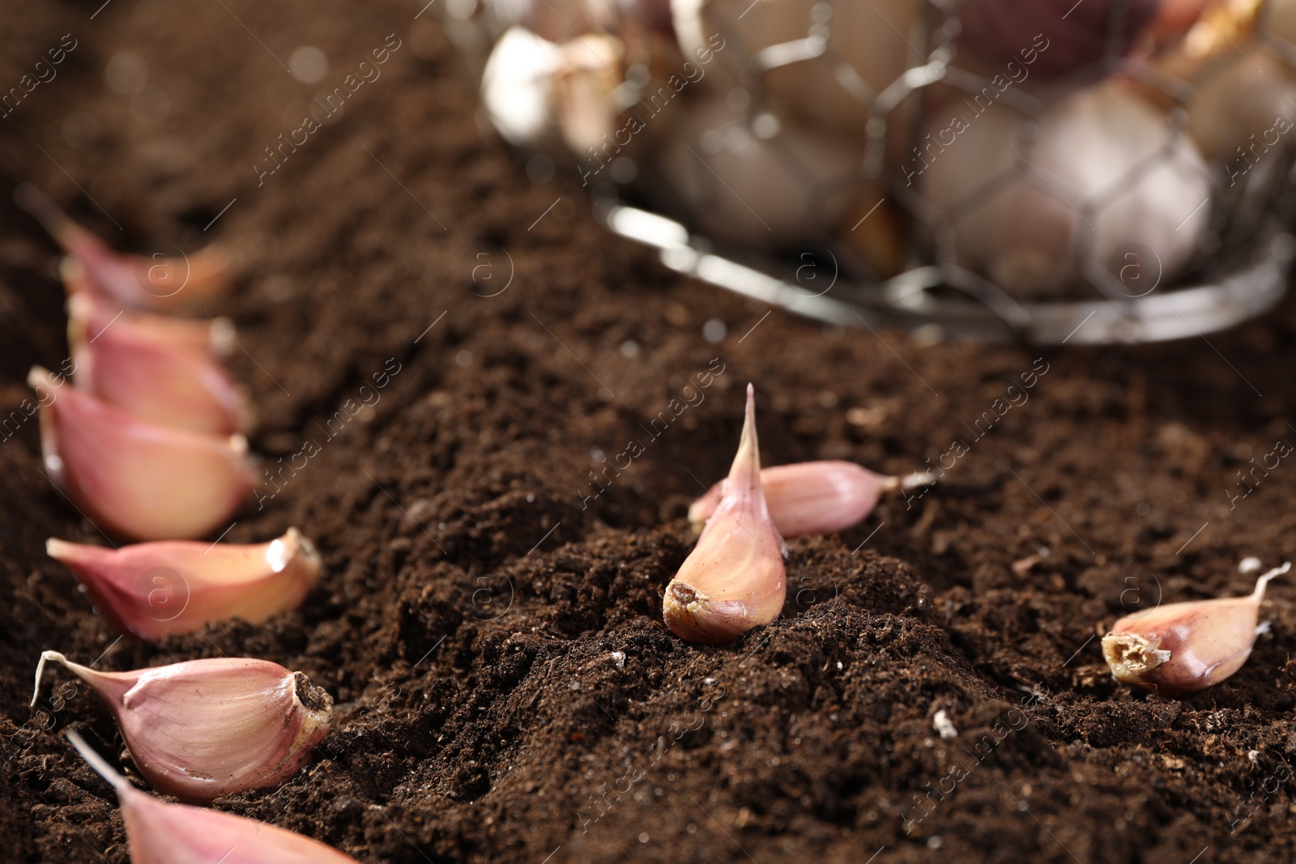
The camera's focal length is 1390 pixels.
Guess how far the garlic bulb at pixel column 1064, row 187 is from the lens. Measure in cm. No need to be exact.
I'd estimate 22 centimeters.
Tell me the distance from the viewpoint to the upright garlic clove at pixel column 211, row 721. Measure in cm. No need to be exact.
I'd estimate 16 centimeters.
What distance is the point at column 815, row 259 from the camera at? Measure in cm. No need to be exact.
The camera is 25 centimeters from the point at column 815, row 259.
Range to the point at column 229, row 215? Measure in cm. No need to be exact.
Close to 29 centimeters.
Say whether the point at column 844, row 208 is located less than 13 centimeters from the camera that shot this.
nope
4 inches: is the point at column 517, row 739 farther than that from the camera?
yep
